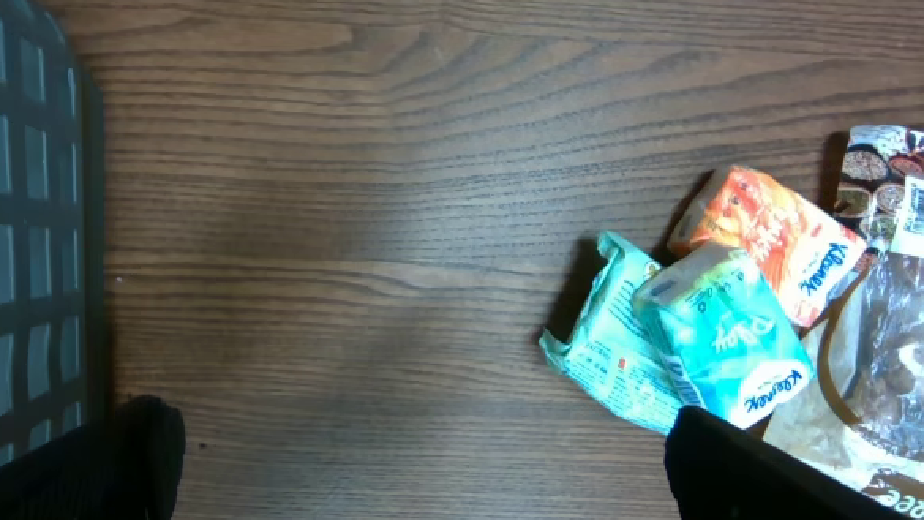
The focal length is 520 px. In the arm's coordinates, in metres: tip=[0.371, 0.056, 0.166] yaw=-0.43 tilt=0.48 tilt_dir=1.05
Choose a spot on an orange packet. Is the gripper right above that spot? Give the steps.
Orange packet: pixel (751, 214)
Going straight down, the gripper lands at: (402, 317)
Gap right in the picture ≈ 0.171 m
Gap up in the picture ≈ 0.054 m
Picture right, in the arm's axes = (cos(yaw), sin(yaw)) = (cos(-0.43), sin(-0.43)) = (0.909, -0.417)
Picture up, in the arm's axes = (-sin(yaw), cos(yaw)) = (0.417, 0.909)
Move = gap right · picture right + gap up · picture up = 0.171 · (0.909, -0.417) + 0.054 · (0.417, 0.909) = (0.178, -0.022) m
New position = tip + move = (0.371, 0.056) + (0.178, -0.022) = (0.549, 0.034) m
Length of the move = √(0.178² + (-0.022)²) = 0.179 m
Lined up (within 0.02 m)? 0.179 ≥ 0.02, so no
